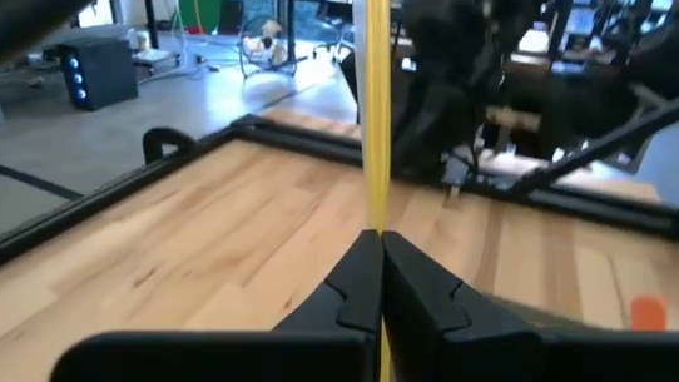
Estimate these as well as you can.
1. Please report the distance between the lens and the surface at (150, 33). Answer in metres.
4.646 m
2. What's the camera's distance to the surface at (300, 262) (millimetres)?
479 mm
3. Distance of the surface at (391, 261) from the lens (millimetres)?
87 mm
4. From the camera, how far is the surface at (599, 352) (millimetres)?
35 mm
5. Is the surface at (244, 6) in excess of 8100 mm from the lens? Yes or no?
no
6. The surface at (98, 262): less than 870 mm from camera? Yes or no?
yes
